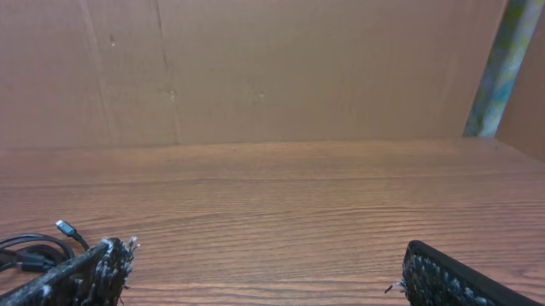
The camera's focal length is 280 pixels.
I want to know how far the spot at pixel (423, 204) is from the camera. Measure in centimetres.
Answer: Somewhere near 42.0 centimeters.
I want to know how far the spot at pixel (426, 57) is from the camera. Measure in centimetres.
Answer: Somewhere near 57.6 centimeters.
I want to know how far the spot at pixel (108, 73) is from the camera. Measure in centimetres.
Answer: Somewhere near 56.5 centimeters.
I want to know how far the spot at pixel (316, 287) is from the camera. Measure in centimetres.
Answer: Somewhere near 29.3 centimeters.
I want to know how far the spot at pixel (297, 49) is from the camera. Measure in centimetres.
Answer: Somewhere near 56.0 centimeters.
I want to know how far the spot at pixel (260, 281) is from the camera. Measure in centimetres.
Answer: Somewhere near 30.1 centimeters.
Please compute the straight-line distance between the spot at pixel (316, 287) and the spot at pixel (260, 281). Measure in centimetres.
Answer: Best guess: 6.1 centimeters.
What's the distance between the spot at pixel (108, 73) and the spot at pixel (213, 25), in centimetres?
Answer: The distance is about 24.2 centimeters.
